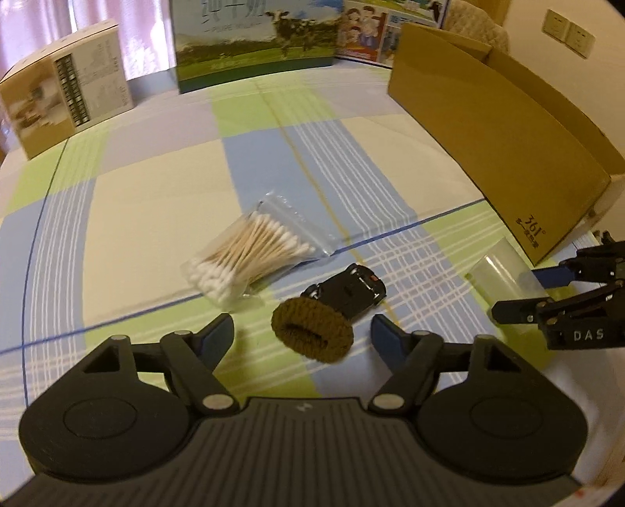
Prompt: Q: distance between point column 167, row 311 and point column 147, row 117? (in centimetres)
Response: 27.7 centimetres

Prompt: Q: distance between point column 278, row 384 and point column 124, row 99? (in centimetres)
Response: 40.1 centimetres

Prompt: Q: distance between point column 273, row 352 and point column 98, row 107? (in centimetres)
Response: 38.6 centimetres

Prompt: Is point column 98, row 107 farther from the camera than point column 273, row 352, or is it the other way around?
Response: Point column 98, row 107

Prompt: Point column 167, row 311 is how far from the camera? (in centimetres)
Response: 18.3 centimetres

